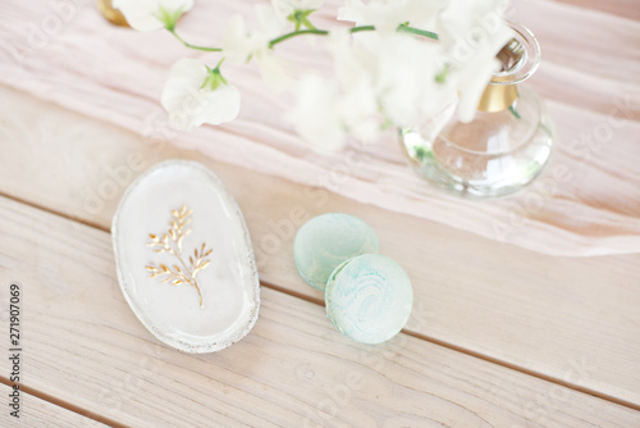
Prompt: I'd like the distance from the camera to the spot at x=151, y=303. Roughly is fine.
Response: 0.44 meters from the camera.

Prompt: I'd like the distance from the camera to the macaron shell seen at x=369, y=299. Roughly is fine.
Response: 0.41 meters from the camera.

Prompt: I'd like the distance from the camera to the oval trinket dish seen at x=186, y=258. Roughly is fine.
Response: 0.45 meters from the camera.

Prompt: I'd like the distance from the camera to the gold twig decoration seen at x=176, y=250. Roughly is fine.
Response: 0.45 meters from the camera.

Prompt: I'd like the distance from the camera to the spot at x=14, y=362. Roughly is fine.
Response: 0.44 meters from the camera.

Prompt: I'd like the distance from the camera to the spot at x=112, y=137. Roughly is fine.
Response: 0.49 meters from the camera.

